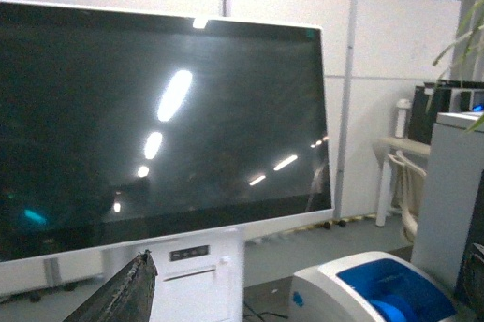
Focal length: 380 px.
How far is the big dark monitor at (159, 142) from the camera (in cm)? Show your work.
True size ≈ 21.5 cm
Edge pixels: (142, 13), (171, 233)
Size in the image = √((171 - 142)² + (233 - 13)²) = 222 px
Distance from the camera = focal length × true size / size in the image = 380 × 21.5 / 222 = 36.8 cm
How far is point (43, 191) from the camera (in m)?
0.315
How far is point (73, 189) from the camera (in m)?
0.326
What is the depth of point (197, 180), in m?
0.383
